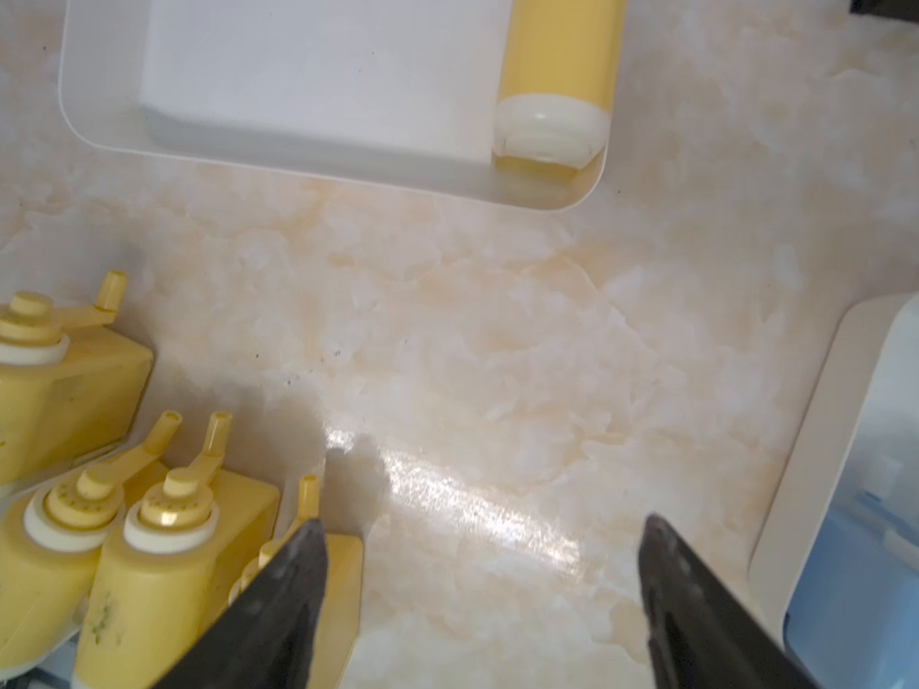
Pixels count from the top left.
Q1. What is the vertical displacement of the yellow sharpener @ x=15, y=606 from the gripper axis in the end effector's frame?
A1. down: 0.098 meters

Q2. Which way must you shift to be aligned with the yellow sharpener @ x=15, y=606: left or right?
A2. left

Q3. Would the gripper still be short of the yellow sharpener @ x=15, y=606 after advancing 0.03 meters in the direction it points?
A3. yes

